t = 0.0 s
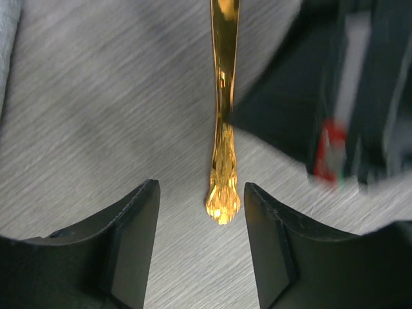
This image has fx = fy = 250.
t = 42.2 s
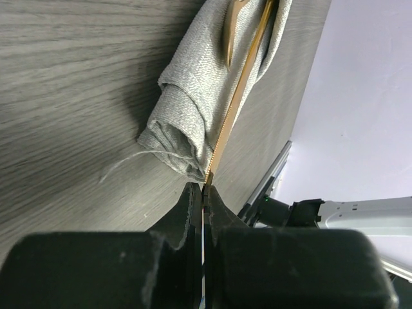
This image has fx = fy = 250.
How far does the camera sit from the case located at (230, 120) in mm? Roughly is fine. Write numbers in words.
one hundred fifty-six millimetres
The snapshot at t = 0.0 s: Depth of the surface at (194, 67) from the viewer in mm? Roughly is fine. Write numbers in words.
one hundred sixty-three millimetres
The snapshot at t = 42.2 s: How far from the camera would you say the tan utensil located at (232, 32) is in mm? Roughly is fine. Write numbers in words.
one hundred twenty-nine millimetres
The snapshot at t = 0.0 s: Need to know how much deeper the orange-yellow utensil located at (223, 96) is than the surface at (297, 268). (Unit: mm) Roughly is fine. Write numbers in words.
one hundred four millimetres
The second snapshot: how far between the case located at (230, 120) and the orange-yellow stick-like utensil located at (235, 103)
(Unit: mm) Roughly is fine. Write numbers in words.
twelve millimetres
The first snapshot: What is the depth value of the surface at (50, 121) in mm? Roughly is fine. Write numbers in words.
one hundred fifty-three millimetres
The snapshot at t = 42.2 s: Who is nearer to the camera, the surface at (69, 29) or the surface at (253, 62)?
the surface at (69, 29)
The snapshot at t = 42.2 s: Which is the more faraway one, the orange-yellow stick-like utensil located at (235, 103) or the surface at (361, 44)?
the surface at (361, 44)
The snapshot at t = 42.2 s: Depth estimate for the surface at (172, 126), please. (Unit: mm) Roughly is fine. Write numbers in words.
one hundred twenty-four millimetres
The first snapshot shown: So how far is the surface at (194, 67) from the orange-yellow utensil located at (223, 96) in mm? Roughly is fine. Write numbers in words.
twenty-seven millimetres
